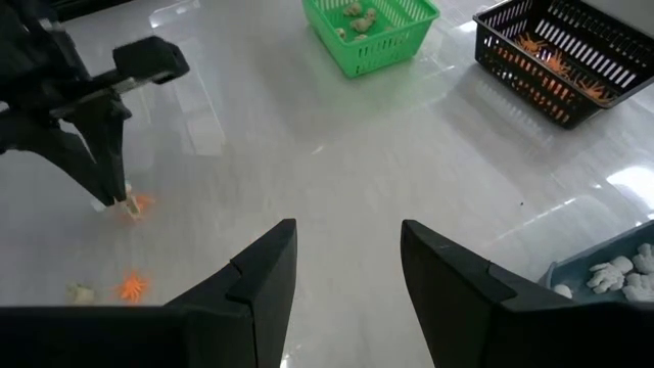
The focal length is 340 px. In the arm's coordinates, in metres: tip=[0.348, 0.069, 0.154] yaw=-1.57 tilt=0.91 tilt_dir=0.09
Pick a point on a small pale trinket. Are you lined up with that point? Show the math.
Small pale trinket: at (129, 209)
Going straight down, the gripper lands at: (362, 322)
Offset right in the picture ≈ -0.209 m
Offset up in the picture ≈ 0.098 m
Picture right, in the arm's axes = (cos(yaw), sin(yaw)) = (cos(-1.57), sin(-1.57)) = (0.001, -1.000)
Picture up, in the arm's axes = (-sin(yaw), cos(yaw)) = (1.000, 0.001)
Move = offset right · picture right + offset up · picture up = -0.209 · (0.001, -1.000) + 0.098 · (1.000, 0.001) = (0.098, 0.209) m
Goal = tip + move = (0.348, 0.069) + (0.098, 0.209) = (0.446, 0.278) m
Length of the move = √(0.098² + 0.209²) = 0.231 m
Lined up (within 0.02 m)? 0.231 ≥ 0.02, so no
